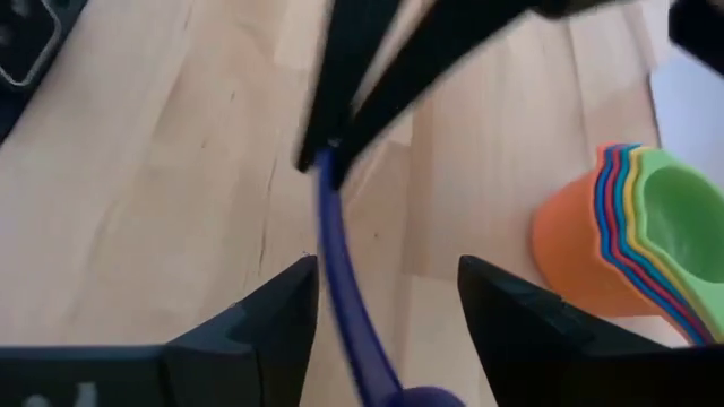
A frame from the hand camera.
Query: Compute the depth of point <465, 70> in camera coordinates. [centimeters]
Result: I'd say 27.0 cm.
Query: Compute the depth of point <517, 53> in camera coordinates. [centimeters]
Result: I'd say 29.3 cm.
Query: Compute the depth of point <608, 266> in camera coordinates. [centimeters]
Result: I'd say 17.3 cm.
